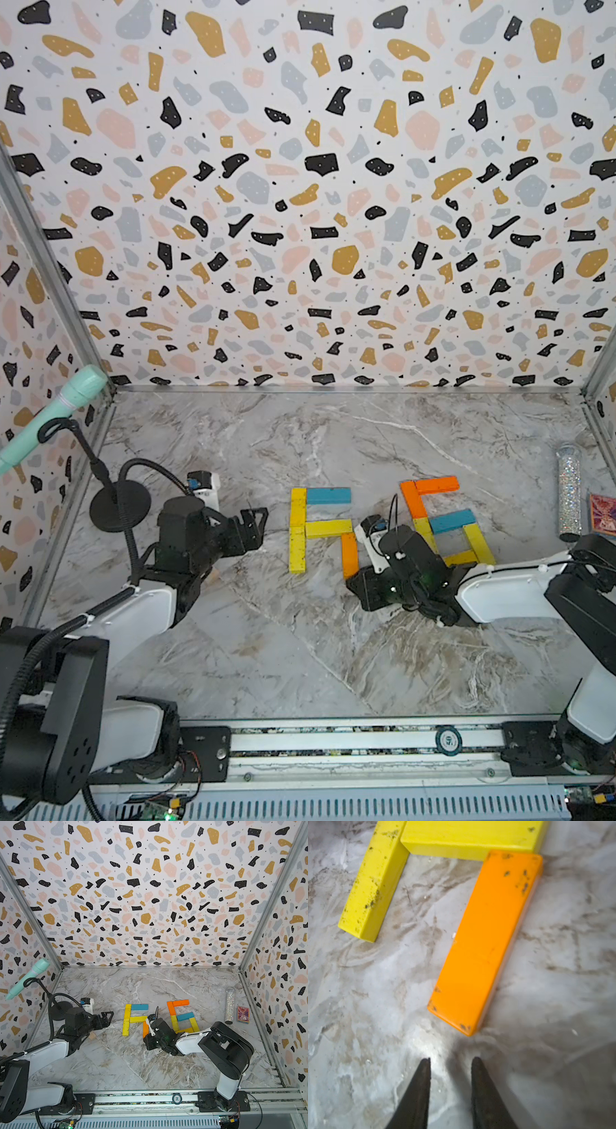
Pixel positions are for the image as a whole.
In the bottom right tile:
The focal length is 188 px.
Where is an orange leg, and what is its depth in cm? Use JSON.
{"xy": [486, 942], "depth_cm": 9.2}
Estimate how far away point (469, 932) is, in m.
0.097
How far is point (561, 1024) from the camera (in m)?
0.085
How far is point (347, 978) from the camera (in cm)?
15.2
